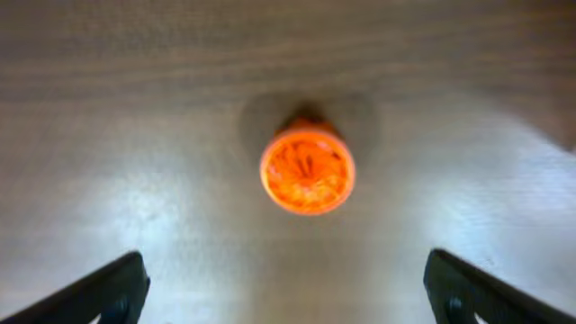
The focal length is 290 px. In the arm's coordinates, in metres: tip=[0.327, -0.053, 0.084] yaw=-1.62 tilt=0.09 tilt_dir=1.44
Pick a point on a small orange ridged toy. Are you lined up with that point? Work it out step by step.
Small orange ridged toy: pixel (307, 162)
Spot straight below the gripper: (299, 168)
Error right in the picture ≈ 0.005 m
Error up in the picture ≈ 0.003 m
Picture right, in the arm's axes = (cos(yaw), sin(yaw)) = (cos(-1.62), sin(-1.62)) = (-0.049, -0.999)
Picture up, in the arm's axes = (-sin(yaw), cos(yaw)) = (0.999, -0.049)
Move = error right × picture right + error up × picture up = 0.005 × (-0.049, -0.999) + 0.003 × (0.999, -0.049) = (0.003, -0.005) m
New position = tip + move = (0.327, -0.053) + (0.003, -0.005) = (0.330, -0.058) m
Length of the move = √(0.003² + (-0.005)²) = 0.006 m
Lined up (within 0.02 m)? 0.006 < 0.02, so yes
